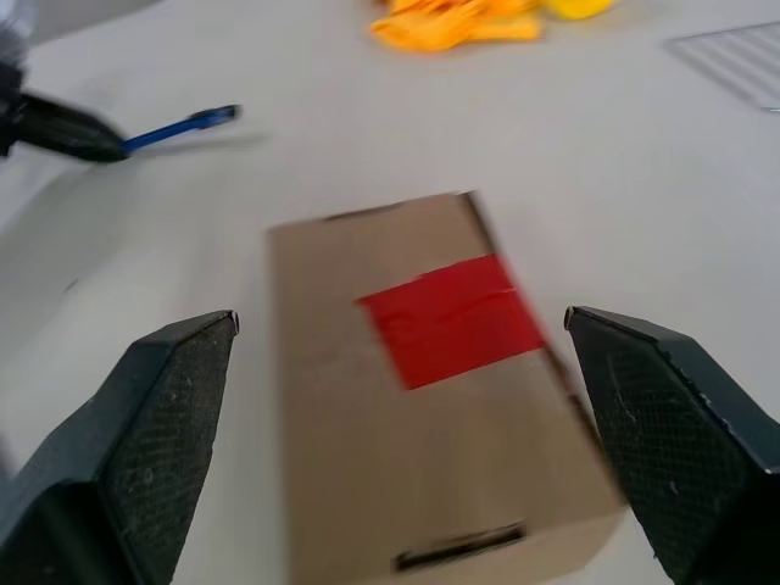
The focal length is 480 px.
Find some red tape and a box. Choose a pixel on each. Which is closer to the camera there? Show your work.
Red tape: at (436, 332), depth ~ 16.3 cm
Box: at (445, 463), depth ~ 12.9 cm
Depths: 12.9 < 16.3
Closer: box
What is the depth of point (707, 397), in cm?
6.2
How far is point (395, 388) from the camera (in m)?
0.148
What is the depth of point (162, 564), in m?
0.066
